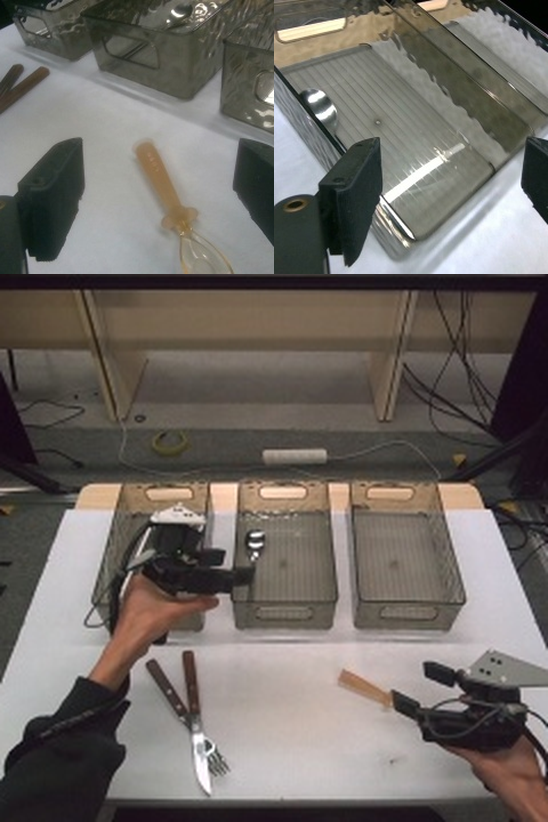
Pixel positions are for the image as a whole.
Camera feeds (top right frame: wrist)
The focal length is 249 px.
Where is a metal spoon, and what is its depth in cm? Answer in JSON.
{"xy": [320, 106], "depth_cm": 24.7}
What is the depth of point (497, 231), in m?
0.24
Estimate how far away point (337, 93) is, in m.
0.29
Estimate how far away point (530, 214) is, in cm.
26.6
